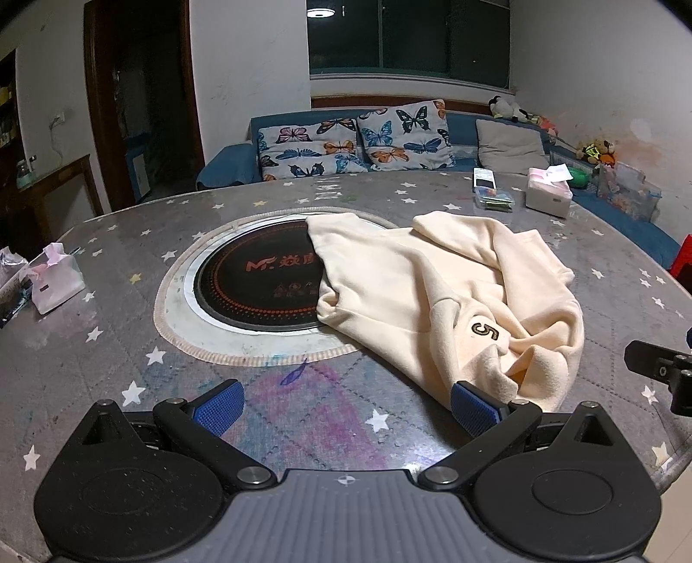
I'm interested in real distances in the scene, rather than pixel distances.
> What is the Euclidean distance between the point at (x=97, y=145) and the point at (x=76, y=321)?
~243.1 cm
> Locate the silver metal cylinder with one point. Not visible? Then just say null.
null
> Does this frame include the round grey star-patterned table?
yes
> Where along the depth axis is the black induction hob, counting from the camera? Not visible? Then just say null.
~32.9 cm
> How far away does the cream sweatshirt at pixel (x=437, y=295) sit from the point where this was shot? Not visible? Then just say null.
~21.9 cm
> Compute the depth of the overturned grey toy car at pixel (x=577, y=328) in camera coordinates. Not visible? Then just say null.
null
